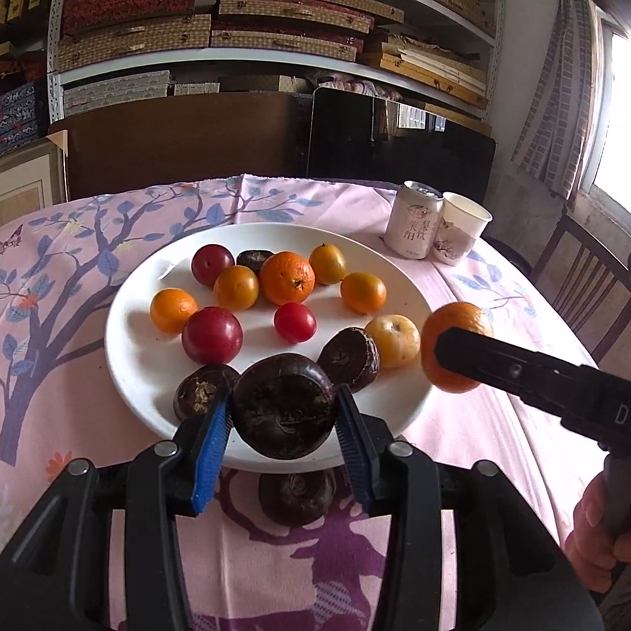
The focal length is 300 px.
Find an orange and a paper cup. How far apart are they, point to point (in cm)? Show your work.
Orange: pixel (287, 277), depth ≈ 23.0 cm
Paper cup: pixel (465, 220), depth ≈ 30.2 cm
Gap in the image plane ≈ 23.8 cm
Depth gap = 30.2 - 23.0 = 7.2 cm
Distance = sqrt(gap in the image plane^2 + depth gap^2) = sqrt(23.8^2 + 7.2^2) = 24.9 cm
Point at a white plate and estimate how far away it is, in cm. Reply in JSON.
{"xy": [149, 362], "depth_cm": 19.7}
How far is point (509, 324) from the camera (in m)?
0.28
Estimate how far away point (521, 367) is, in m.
0.08
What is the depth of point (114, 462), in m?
0.15
